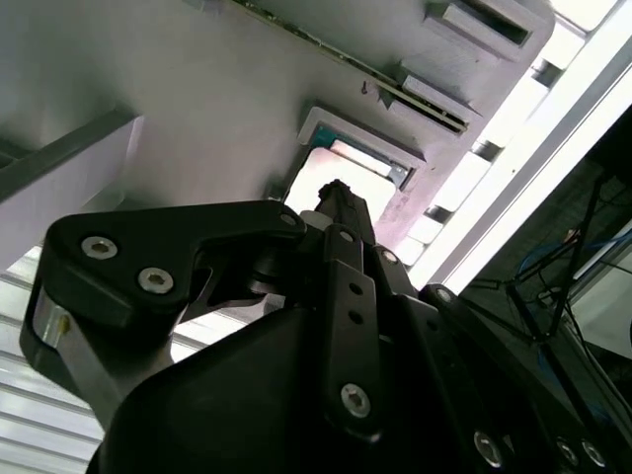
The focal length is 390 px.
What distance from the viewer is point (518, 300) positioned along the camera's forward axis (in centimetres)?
105.7

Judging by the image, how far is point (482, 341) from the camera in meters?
0.106

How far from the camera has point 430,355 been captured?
84 millimetres

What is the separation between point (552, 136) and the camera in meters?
0.184

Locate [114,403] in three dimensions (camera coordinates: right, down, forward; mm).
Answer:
(-33, 28, 64)

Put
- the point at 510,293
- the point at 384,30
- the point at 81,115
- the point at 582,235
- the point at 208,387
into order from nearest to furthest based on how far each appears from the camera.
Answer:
the point at 208,387 < the point at 384,30 < the point at 81,115 < the point at 582,235 < the point at 510,293

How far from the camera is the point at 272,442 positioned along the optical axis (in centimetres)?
6.1

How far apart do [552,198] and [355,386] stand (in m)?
1.255

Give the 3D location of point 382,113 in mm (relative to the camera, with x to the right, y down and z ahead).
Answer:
(30, -54, 175)

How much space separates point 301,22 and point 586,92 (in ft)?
0.426

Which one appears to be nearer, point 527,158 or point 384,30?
point 384,30

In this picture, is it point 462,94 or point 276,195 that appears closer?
point 462,94

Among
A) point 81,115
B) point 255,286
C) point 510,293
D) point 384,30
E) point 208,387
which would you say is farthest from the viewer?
point 510,293

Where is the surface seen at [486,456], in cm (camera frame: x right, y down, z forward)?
(2.9, 3.7, 6.5)

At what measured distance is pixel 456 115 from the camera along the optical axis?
150 millimetres

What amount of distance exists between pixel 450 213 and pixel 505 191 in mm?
29

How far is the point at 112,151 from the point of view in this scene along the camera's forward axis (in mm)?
166

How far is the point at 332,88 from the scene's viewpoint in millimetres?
170

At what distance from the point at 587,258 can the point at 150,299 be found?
1.130 metres

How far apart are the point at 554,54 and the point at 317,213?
125 millimetres

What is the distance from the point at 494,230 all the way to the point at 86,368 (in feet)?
0.655

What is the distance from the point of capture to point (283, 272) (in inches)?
4.47

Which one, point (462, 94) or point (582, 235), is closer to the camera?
point (462, 94)
